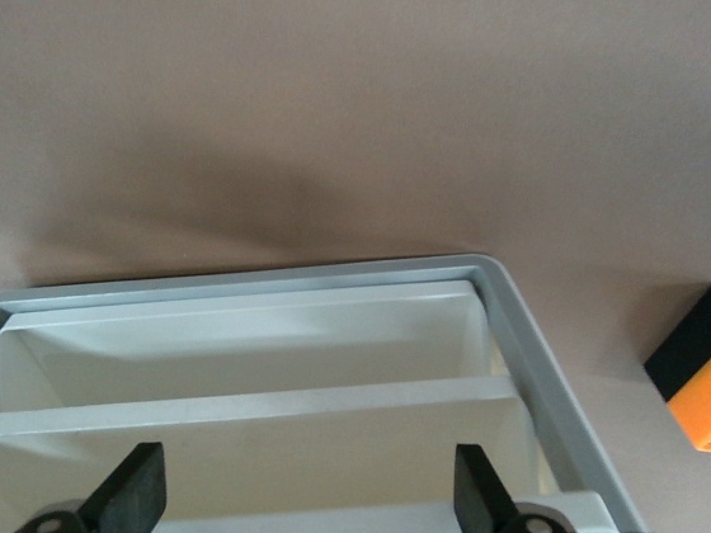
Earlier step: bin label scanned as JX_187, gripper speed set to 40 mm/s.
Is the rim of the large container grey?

Yes, it's grey.

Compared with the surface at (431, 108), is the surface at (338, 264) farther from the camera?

Yes

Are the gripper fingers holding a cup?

No, there is no cup between the gripper fingers.

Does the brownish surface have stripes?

No stripes show on it; it looks plain, with soft shadows.

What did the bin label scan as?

The bin label scanned as JX_187.

